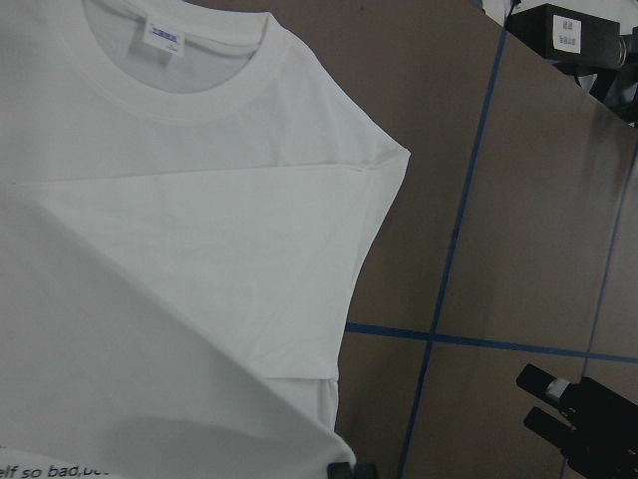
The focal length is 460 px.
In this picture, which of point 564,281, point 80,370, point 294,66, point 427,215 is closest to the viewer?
point 80,370

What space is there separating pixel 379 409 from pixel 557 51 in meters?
0.606

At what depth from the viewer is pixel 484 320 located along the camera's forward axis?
24.87 inches

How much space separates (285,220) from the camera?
0.443 meters

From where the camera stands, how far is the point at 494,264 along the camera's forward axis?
24.88 inches

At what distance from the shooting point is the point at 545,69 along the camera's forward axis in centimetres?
65.0

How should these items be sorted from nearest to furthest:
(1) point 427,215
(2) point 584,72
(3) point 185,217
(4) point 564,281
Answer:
(3) point 185,217, (1) point 427,215, (4) point 564,281, (2) point 584,72

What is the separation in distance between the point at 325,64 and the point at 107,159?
8.81 inches

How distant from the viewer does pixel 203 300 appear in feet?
1.326

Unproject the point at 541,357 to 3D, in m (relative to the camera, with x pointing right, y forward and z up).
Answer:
(0.346, 0.721, -0.180)

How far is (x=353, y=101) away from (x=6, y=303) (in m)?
0.349

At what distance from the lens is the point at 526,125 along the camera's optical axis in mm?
639

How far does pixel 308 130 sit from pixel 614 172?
2.018 feet

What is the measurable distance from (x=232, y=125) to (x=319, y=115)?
0.092 m

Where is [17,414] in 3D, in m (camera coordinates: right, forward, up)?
(-0.173, 0.263, -0.098)

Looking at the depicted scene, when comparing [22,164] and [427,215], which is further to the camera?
[427,215]

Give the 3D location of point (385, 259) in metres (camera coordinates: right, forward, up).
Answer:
(0.074, 0.521, -0.020)

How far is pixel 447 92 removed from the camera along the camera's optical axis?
548 mm

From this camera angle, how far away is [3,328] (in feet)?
0.894

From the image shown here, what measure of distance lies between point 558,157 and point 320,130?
42.6 centimetres

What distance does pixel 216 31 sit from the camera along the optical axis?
390mm

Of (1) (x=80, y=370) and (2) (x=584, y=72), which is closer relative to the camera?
(1) (x=80, y=370)

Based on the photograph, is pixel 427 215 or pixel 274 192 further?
pixel 427 215
